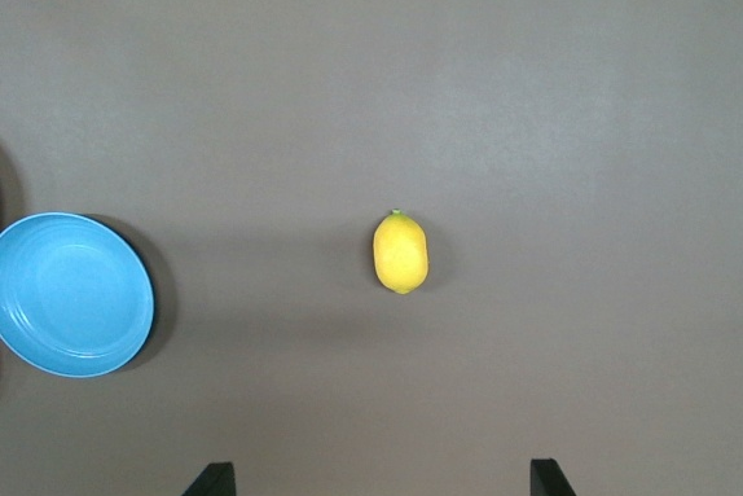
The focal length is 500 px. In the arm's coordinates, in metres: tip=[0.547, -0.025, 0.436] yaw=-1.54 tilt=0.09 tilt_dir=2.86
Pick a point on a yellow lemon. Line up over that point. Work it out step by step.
Yellow lemon: at (401, 255)
Going straight down, the gripper lands at: (412, 269)
Error right in the picture ≈ -0.012 m
Error up in the picture ≈ 0.016 m
Picture right, in the arm's axes = (cos(yaw), sin(yaw)) = (cos(-1.54), sin(-1.54)) = (0.031, -1.000)
Picture up, in the arm's axes = (-sin(yaw), cos(yaw)) = (1.000, 0.031)
Move = error right * picture right + error up * picture up = -0.012 * (0.031, -1.000) + 0.016 * (1.000, 0.031) = (0.016, 0.012) m
New position = tip + move = (0.547, -0.025) + (0.016, 0.012) = (0.563, -0.013) m
Distance to move = sqrt(0.016^2 + 0.012^2) = 0.02000 m
Lined up already (within 0.02 m)? 0.02000 >= 0.02, so no
